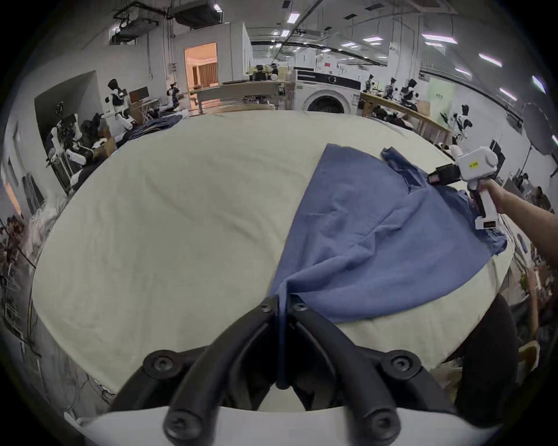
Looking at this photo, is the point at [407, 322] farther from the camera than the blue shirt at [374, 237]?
No.
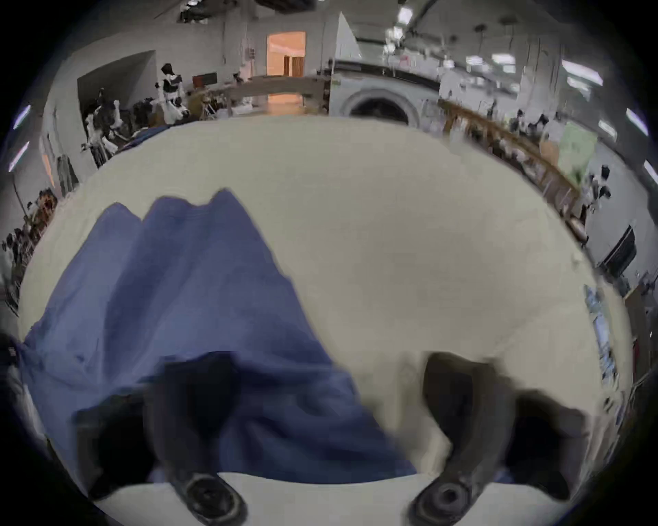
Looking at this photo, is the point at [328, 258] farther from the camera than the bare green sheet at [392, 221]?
No.
